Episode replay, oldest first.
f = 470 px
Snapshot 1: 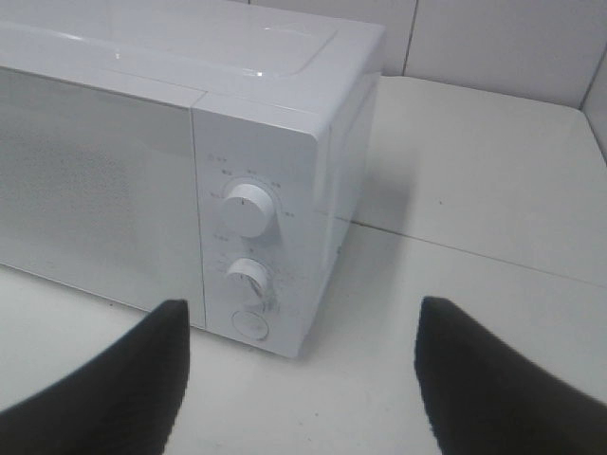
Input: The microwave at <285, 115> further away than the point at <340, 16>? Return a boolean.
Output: False
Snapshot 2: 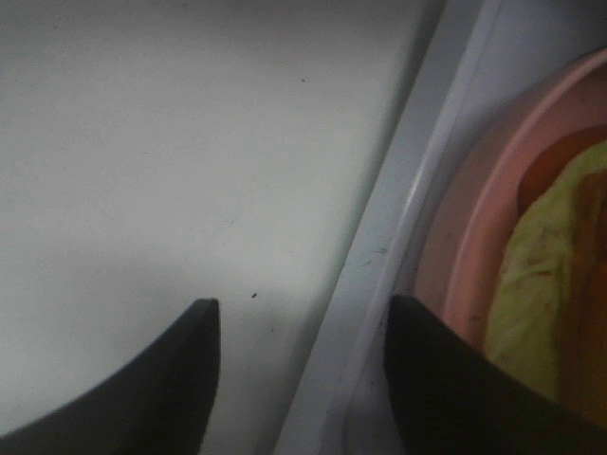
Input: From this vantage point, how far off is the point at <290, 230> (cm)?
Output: 22.3 centimeters.
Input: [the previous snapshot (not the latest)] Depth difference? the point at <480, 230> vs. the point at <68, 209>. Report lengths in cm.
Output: 23.8 centimeters.
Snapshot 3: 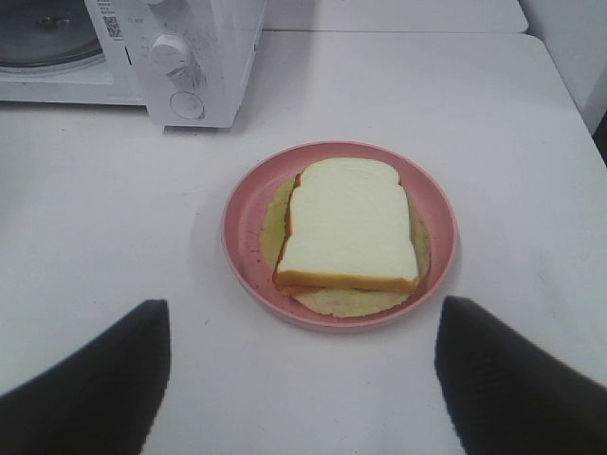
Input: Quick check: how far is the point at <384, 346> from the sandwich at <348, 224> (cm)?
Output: 10.2 centimeters.
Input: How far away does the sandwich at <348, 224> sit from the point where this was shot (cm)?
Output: 39.7 centimeters.
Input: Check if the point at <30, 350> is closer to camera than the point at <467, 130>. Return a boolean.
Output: True
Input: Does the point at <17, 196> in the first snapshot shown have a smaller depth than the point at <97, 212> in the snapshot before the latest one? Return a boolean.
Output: False
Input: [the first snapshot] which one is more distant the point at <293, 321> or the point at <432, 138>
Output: The point at <432, 138>.
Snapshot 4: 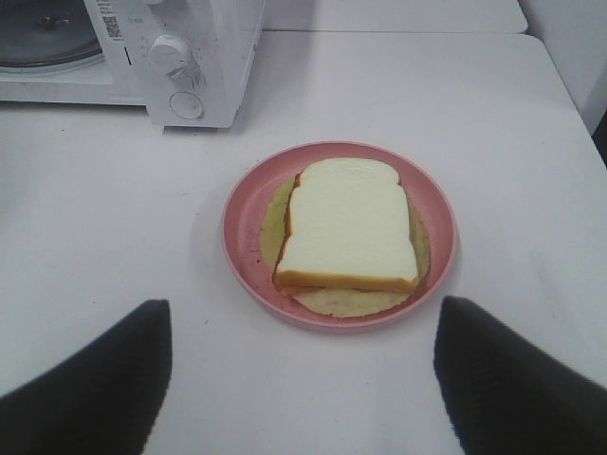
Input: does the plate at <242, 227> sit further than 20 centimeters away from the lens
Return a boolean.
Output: True
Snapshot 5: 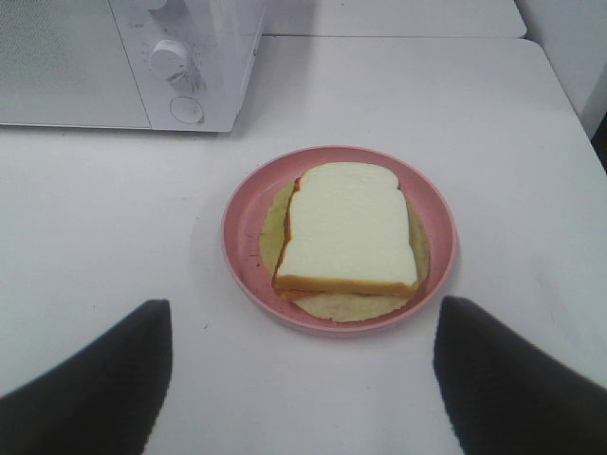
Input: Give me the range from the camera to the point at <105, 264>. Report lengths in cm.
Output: 44.0 centimeters.
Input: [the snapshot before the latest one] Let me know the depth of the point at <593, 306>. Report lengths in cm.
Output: 40.0 centimeters.
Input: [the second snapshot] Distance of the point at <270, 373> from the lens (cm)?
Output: 22.6 centimeters.
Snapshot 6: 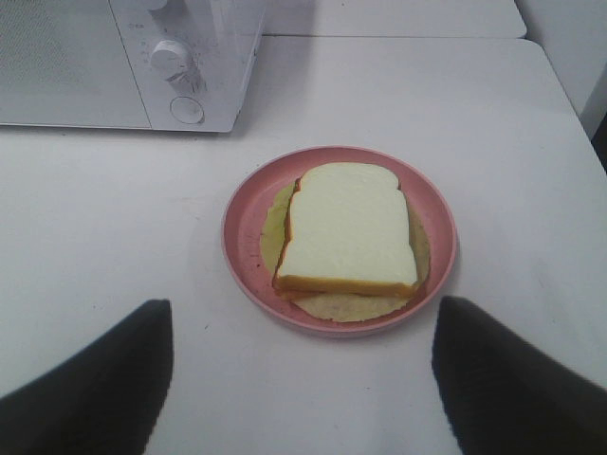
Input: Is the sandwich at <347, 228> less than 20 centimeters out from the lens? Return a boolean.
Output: False
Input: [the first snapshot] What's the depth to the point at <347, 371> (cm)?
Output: 46.3 centimeters.
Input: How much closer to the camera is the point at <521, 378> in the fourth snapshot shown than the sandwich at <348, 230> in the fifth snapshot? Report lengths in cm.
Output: 31.5 centimeters.
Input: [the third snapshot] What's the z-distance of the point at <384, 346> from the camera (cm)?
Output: 37.9 centimeters.
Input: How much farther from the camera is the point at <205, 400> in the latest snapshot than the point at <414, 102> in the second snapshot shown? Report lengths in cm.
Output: 14.2 centimeters.
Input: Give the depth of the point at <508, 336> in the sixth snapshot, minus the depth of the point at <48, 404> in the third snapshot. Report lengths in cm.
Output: 2.5 centimeters.
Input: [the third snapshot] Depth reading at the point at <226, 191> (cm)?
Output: 49.5 centimeters.
